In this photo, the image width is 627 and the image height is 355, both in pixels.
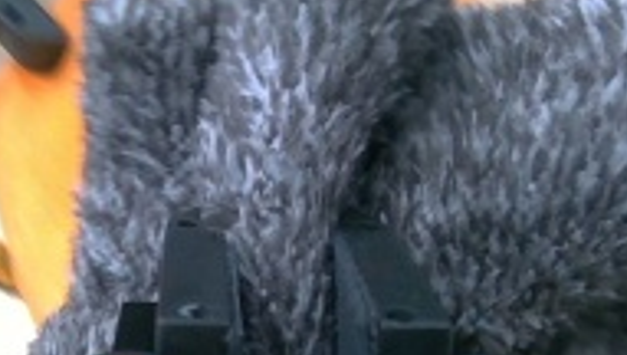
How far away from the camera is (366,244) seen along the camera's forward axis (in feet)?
0.279

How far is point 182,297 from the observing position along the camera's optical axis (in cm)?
7.2

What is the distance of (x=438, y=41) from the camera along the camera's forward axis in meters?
0.090

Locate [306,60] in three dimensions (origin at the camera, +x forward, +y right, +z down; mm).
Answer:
(81, -1, -13)

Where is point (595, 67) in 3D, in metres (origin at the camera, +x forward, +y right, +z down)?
(0.090, 0.032, -0.013)

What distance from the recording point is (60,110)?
0.151 m

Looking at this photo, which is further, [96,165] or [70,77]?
[70,77]

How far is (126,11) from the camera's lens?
0.087m

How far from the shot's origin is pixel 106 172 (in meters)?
0.093

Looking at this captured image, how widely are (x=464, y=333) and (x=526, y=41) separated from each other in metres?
0.037

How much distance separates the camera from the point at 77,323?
0.302ft

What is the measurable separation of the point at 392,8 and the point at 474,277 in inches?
1.33

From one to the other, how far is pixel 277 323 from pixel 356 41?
0.109 feet

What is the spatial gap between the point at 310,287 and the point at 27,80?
4.01 inches

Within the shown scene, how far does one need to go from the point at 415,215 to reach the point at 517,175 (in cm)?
1.3

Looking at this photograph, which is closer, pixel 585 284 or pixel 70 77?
pixel 585 284

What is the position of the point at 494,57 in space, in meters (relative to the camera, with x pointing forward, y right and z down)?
(0.093, 0.022, -0.015)

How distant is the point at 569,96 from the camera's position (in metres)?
0.090

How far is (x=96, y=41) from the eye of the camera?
0.291 feet

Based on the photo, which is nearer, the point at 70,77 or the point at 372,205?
the point at 372,205
